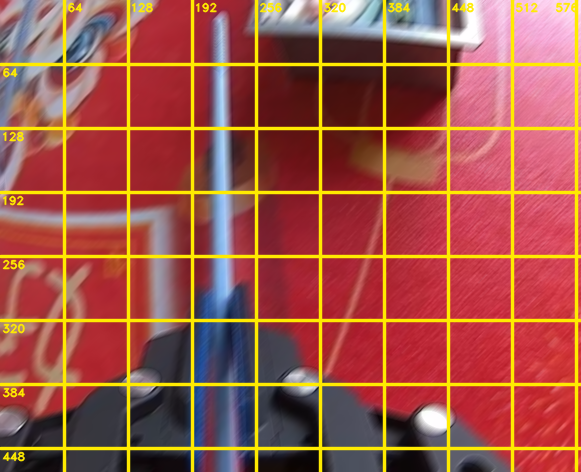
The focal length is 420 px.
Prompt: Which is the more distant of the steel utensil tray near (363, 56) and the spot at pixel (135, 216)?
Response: The spot at pixel (135, 216).

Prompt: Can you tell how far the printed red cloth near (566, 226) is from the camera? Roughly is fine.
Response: About 149 millimetres.

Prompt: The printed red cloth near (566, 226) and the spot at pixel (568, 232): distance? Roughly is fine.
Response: About 3 millimetres.

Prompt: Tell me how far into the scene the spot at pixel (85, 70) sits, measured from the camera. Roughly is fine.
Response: About 237 millimetres.

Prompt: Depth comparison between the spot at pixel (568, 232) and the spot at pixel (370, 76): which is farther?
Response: The spot at pixel (370, 76).

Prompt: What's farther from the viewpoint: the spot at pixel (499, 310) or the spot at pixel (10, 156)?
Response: The spot at pixel (10, 156).

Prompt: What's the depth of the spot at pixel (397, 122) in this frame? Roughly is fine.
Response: About 179 millimetres.

